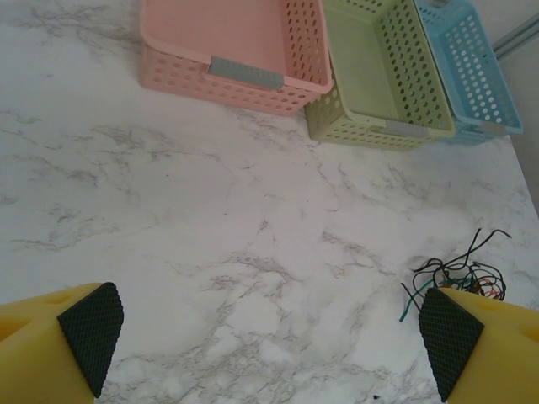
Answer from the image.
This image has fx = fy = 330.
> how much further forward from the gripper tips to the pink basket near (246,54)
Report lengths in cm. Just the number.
41.0
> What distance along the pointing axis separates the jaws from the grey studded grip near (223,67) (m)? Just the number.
0.270
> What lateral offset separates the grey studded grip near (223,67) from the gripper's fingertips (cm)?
4.9 to the left
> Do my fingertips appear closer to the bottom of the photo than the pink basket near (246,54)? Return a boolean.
True
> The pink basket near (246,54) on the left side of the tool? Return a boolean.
True
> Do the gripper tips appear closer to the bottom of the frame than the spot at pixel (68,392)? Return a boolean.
False
